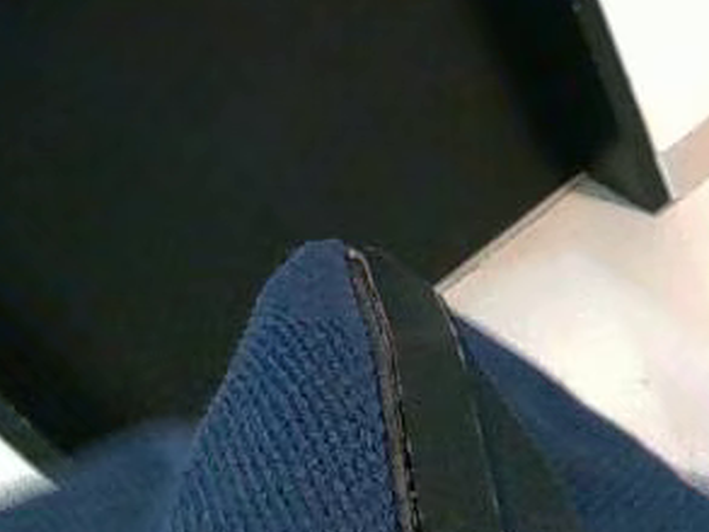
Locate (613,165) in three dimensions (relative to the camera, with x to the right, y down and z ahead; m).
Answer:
(0.340, -0.136, 1.328)

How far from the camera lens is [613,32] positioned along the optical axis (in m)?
1.166

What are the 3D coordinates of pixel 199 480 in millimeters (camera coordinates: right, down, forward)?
(-12, 16, 76)

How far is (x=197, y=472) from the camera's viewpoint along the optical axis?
77 millimetres

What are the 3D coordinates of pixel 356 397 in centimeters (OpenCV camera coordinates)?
(0.0, 1.0, 8.0)

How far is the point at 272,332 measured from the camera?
90 mm

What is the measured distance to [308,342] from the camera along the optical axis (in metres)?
0.086

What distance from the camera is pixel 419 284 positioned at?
0.098 meters

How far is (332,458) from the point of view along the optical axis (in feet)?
0.244

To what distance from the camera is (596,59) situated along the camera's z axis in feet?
3.813

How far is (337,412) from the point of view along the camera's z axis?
0.258 feet

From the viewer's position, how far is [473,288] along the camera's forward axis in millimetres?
1383
